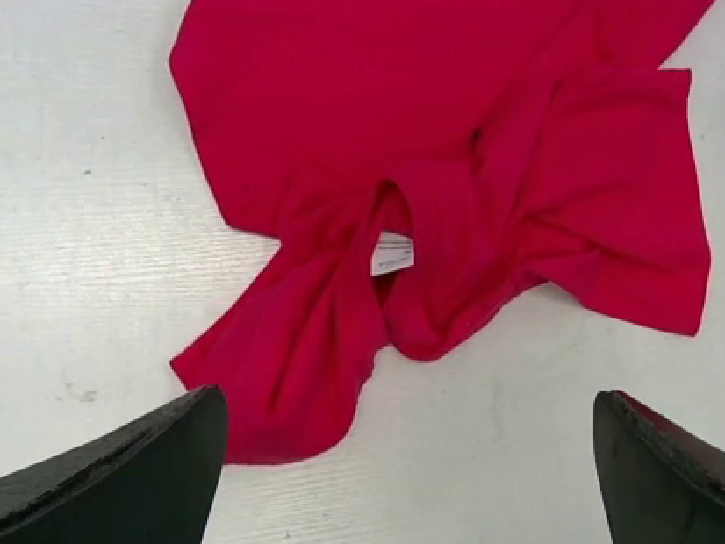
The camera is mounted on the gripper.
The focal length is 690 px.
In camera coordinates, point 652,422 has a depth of 112 mm.
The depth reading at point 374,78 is 448 mm.
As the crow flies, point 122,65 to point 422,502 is 323 mm.
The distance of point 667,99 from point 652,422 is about 433 mm.
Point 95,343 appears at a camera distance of 414 mm.
